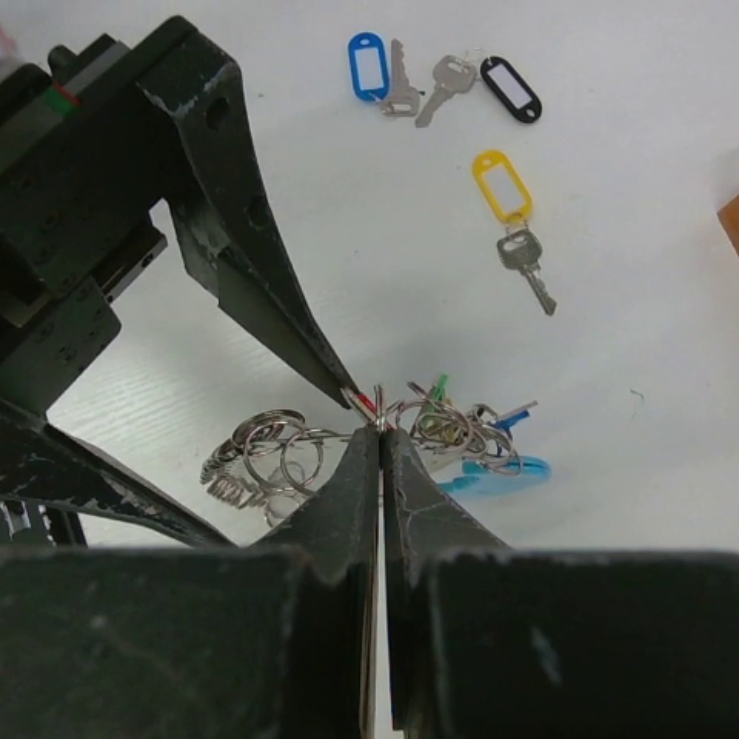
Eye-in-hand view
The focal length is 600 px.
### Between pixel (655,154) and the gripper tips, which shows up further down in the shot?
the gripper tips

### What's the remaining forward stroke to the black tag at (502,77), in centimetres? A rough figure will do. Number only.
28

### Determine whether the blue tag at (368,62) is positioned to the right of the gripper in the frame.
no

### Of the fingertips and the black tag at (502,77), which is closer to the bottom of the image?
the fingertips

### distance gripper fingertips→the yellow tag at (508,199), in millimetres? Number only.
244

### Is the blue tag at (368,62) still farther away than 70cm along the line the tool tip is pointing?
no

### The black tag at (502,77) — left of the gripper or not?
no

